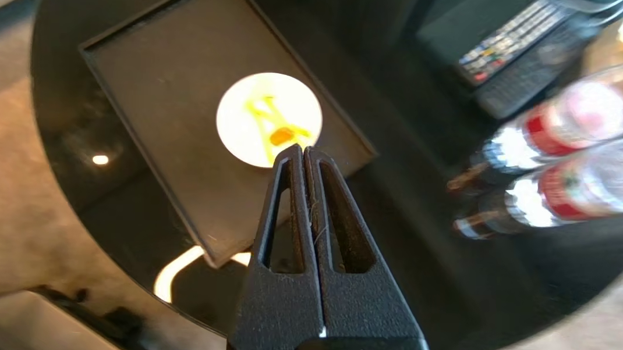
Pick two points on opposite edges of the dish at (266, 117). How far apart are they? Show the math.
True span ≈ 12.2 cm
Edge pixels: (222, 142), (312, 92)
Span in pixels = √((312 - 222)² + (142 - 92)²) = 103 px
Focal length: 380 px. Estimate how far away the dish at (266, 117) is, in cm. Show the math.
Depth = focal length × true span / span in pixels = 380 × 12.2 / 103 = 45.0 cm
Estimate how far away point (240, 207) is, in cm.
45.3
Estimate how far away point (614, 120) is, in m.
0.337
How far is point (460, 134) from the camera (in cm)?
47.5
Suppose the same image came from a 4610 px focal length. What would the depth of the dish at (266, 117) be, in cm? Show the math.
Depth = focal length × true span / span in pixels = 4610 × 12.2 / 103 = 546.0 cm
